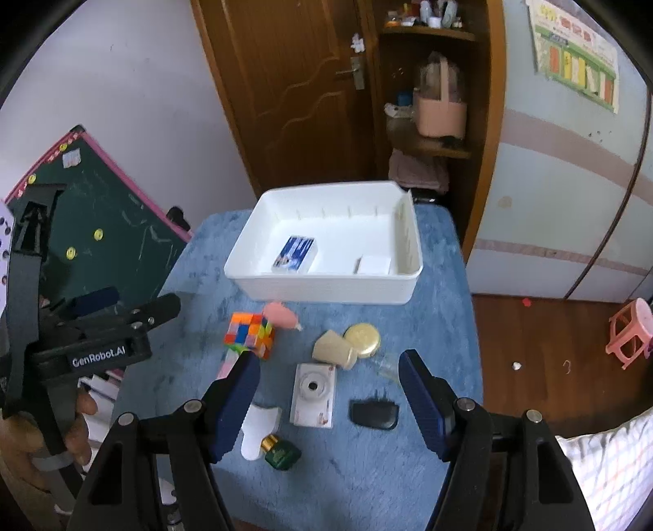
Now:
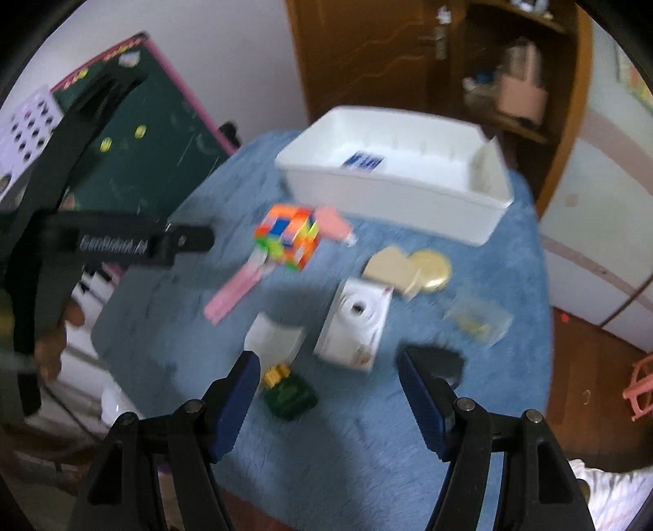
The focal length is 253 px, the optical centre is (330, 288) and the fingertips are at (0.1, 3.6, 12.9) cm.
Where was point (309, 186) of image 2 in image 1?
[257, 288]
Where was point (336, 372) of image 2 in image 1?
[309, 431]
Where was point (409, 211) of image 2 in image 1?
[339, 294]
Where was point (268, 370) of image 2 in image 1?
[263, 439]
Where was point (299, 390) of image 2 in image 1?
[287, 451]
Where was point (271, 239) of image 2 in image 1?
[238, 345]
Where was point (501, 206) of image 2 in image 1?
[413, 277]
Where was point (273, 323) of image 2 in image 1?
[257, 407]
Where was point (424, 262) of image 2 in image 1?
[357, 335]
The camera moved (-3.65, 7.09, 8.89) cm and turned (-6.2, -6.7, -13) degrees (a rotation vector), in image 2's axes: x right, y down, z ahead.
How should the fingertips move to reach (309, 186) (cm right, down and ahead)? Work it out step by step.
Same point in image 1: (257, 288)
Lens distortion: too large to triangulate
Estimated depth: about 32.2 cm
Right of the camera: about -2.8 cm
Down from the camera: about -13.8 cm
Offset = (right, down, depth) - fingertips = (-2.8, -13.8, 32.2) - (0.1, 3.6, 12.9) = (-2.9, -17.4, 19.3) cm
Would the fingertips close on that exact spot? no
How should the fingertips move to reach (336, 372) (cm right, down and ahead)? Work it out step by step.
Same point in image 1: (309, 431)
Lens distortion: too large to triangulate
Estimated depth: about 23.0 cm
Right of the camera: about 0.6 cm
Down from the camera: about 8.0 cm
Offset = (right, down, depth) - fingertips = (0.6, 8.0, 23.0) - (0.1, 3.6, 12.9) = (0.5, 4.4, 10.1) cm
Would the fingertips close on that exact spot? no
